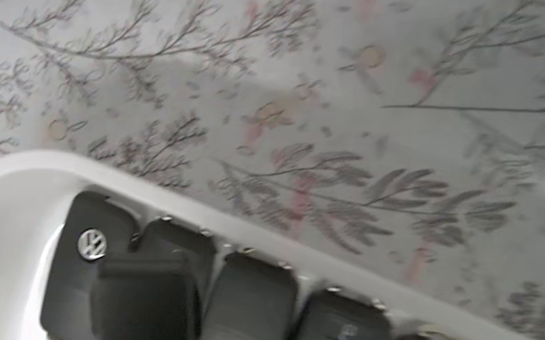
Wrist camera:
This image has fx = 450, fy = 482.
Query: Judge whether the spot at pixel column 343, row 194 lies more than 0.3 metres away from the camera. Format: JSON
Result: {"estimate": false}
